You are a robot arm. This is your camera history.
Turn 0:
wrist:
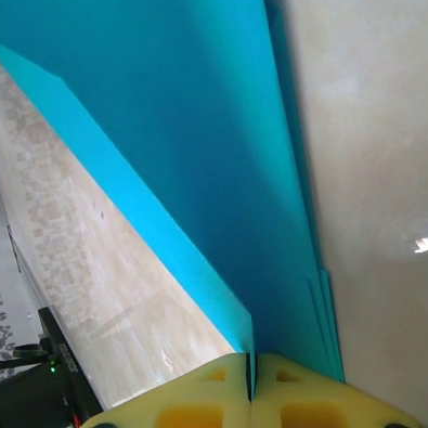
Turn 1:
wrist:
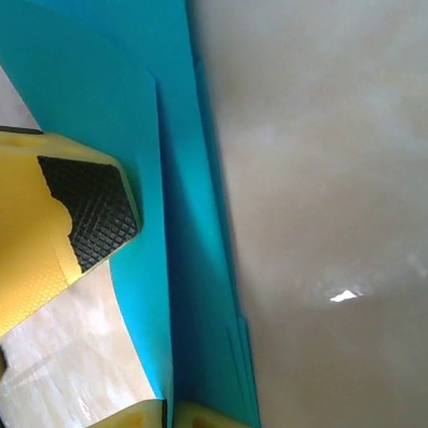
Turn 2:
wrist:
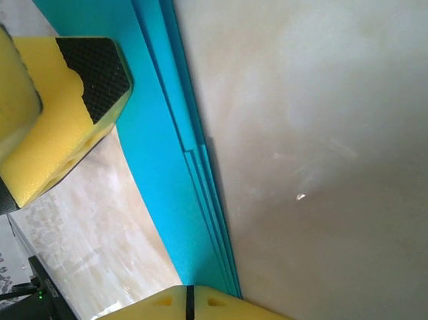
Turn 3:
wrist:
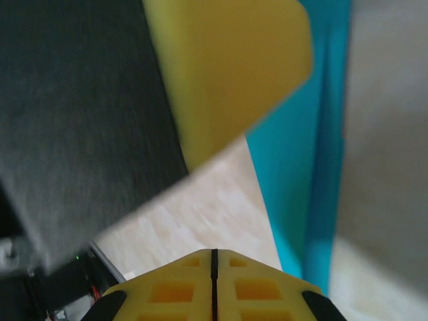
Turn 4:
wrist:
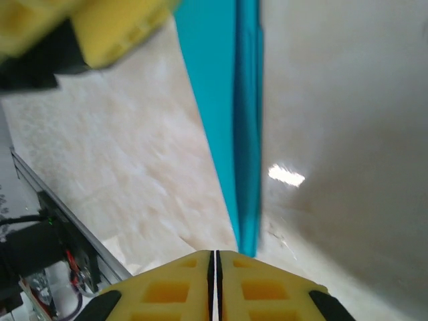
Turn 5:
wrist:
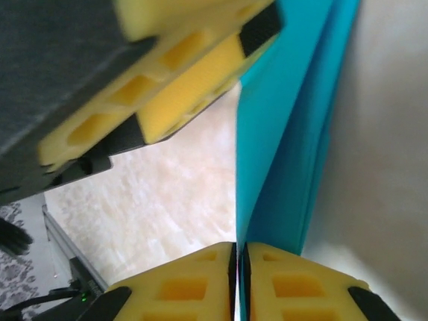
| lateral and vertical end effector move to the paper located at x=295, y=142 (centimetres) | 2 to the right, then 3 up |
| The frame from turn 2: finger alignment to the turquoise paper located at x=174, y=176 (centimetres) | 0 to the left, then 4 up |
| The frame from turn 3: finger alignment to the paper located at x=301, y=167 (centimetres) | 3 to the right, then 3 up |
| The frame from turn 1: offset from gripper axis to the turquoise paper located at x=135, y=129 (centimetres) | 1 to the left, then 6 up |
